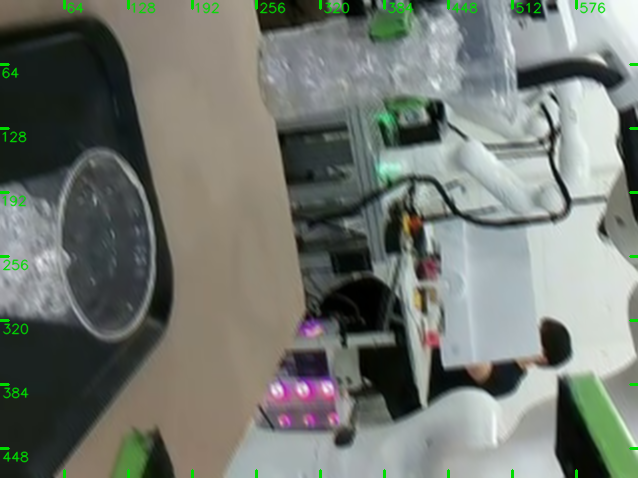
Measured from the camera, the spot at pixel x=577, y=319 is 411.6cm away.
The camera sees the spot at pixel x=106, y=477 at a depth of 50.8cm.
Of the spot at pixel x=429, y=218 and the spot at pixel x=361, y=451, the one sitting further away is the spot at pixel x=429, y=218.
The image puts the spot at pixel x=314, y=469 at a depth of 92.5cm.
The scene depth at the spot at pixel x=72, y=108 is 49.4cm.
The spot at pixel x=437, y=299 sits 287.3cm from the camera.
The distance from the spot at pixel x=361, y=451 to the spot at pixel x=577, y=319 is 352.4cm.
